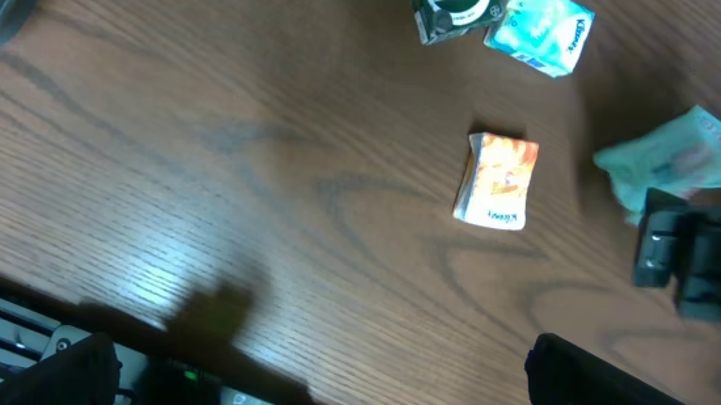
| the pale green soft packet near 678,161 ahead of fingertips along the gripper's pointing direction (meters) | 0.247 |
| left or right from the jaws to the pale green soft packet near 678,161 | right |
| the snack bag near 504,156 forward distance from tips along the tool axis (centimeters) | 25.0 |
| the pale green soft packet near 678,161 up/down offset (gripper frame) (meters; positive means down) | 0.041 |
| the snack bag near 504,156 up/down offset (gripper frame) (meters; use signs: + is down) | 0.038 |
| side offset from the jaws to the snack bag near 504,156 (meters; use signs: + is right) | 0.147 |
